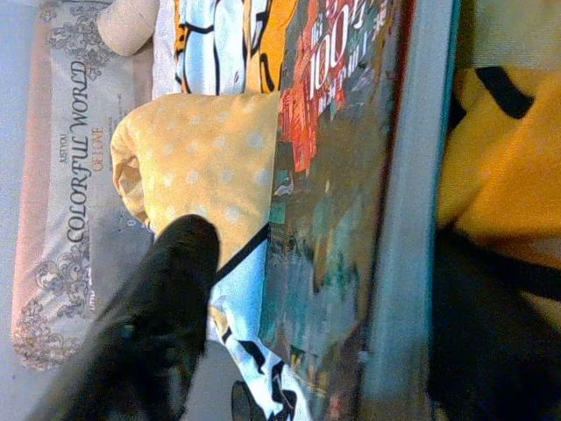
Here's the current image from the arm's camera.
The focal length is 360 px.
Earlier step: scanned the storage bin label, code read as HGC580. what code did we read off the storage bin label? The storage bin label code was HGC580.
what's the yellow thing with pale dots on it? It's a folded or bundled piece of polka-dot fabric.
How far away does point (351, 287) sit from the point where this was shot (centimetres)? 8.5 centimetres.
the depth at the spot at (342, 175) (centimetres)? 10.1 centimetres.
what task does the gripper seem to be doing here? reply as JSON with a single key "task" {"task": "handling or tidying fabric items"}
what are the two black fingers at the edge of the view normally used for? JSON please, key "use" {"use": "gripping and holding objects"}
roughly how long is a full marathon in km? About 42.2 km
